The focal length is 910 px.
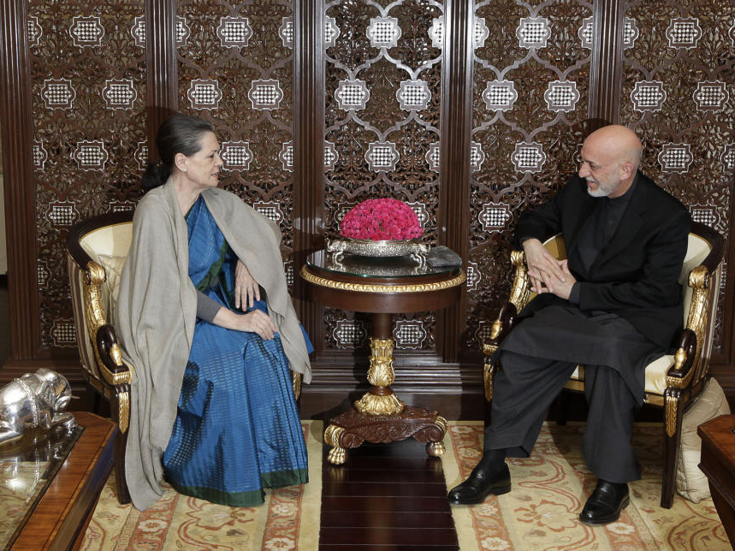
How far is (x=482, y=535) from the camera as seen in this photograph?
3611mm

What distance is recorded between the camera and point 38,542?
90.8 inches

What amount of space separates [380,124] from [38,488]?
9.08 feet

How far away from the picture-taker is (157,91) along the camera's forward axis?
4688 mm

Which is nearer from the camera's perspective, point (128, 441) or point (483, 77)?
point (128, 441)

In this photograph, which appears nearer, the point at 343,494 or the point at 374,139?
the point at 343,494

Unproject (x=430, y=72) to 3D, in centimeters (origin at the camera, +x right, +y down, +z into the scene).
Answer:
(33, -105, 470)

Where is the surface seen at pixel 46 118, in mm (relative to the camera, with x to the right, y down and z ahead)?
(-1652, -809, 4732)

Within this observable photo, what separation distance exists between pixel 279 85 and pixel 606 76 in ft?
5.51

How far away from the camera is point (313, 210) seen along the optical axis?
4.80 meters

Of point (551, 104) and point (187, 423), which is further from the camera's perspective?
point (551, 104)

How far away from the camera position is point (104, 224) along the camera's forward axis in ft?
14.2

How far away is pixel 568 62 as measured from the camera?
4.70 meters

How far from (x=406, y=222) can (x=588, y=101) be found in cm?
127

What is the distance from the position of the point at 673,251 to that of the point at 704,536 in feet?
3.93

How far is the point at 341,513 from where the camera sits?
3820mm

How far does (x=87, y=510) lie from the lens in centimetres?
268

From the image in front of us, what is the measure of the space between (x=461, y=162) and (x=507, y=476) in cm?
165

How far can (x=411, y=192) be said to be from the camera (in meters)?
4.81

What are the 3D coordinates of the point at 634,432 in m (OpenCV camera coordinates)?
(1.39, 0.82, 4.75)

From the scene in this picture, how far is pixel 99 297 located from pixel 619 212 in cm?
234
